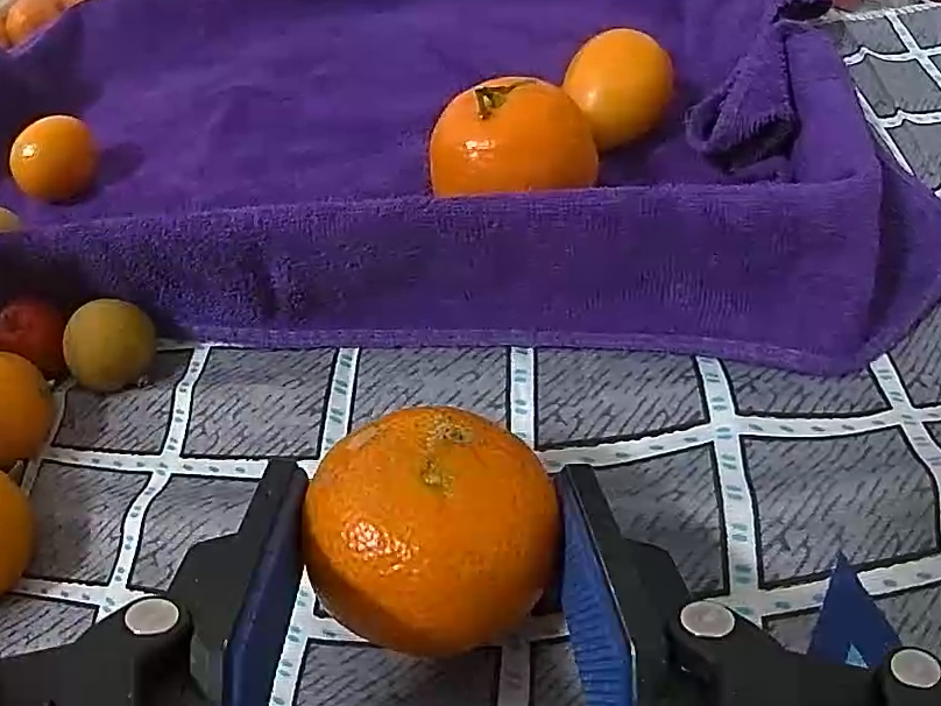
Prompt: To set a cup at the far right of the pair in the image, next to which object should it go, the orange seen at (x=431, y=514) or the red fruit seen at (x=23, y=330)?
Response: the orange

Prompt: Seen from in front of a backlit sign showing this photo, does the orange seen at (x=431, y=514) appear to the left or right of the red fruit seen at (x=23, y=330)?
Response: right

